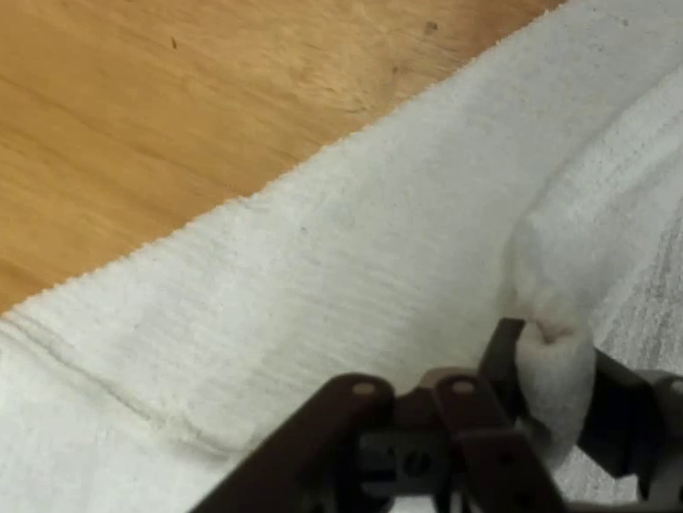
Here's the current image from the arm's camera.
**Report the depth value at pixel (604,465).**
5.0 in

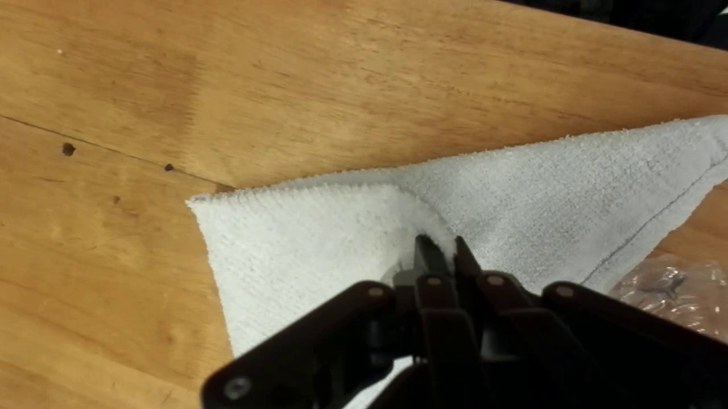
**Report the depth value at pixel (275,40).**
9.9 in

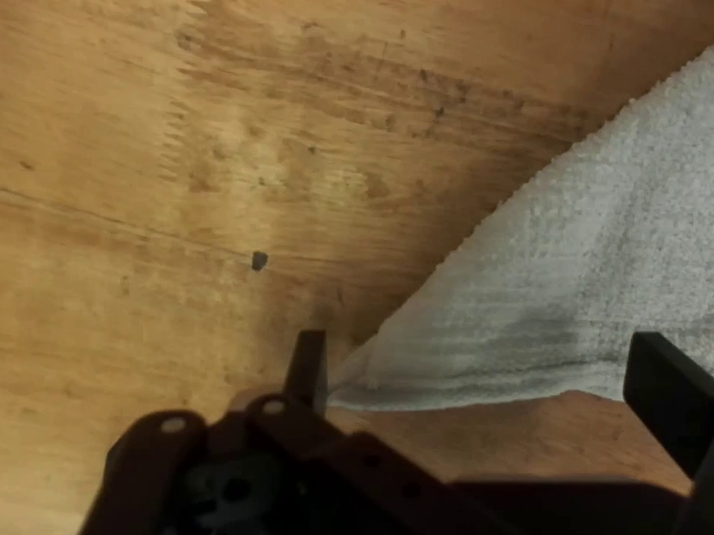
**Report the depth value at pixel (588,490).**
3.6 in

